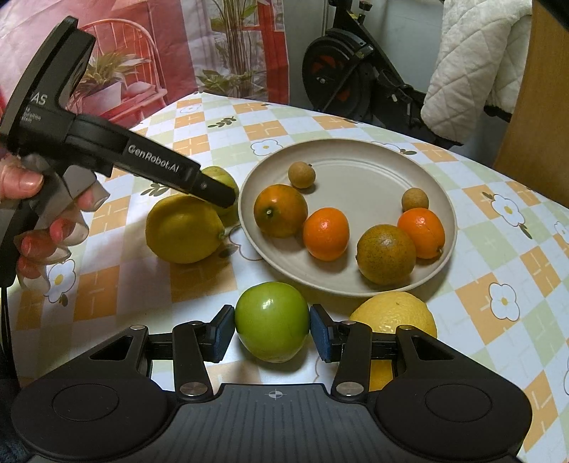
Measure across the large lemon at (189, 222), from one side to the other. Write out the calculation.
Physical size ≈ 5.4 cm
Opposite edges: (181, 264), (195, 197)
Size in the image = √((195 − 181)² + (264 − 197)²) = 68 px
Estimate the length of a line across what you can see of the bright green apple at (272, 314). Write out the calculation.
Physical size ≈ 4.4 cm
Opposite edges: (272, 281), (272, 363)
Size in the image = 363 − 281 = 82 px
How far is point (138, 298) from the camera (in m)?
0.206
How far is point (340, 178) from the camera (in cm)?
26.8
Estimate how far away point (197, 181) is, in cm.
18.2
